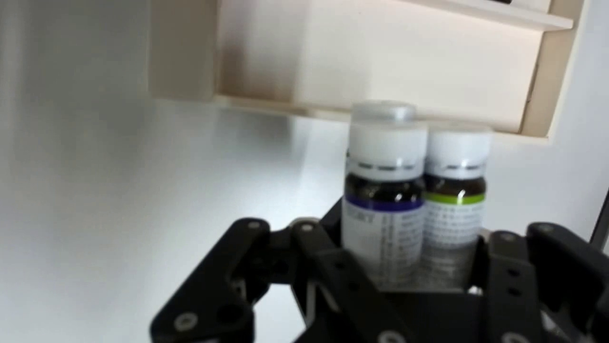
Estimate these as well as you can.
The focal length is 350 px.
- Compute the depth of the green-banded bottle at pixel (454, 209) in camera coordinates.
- 11.9 centimeters.
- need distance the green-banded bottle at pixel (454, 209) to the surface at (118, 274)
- 22.9 centimeters.
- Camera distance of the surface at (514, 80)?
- 27.1 centimeters.
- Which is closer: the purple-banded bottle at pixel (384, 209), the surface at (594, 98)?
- The purple-banded bottle at pixel (384, 209).
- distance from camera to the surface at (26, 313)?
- 23.7 centimeters.
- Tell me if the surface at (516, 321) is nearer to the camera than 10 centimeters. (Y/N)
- Y.
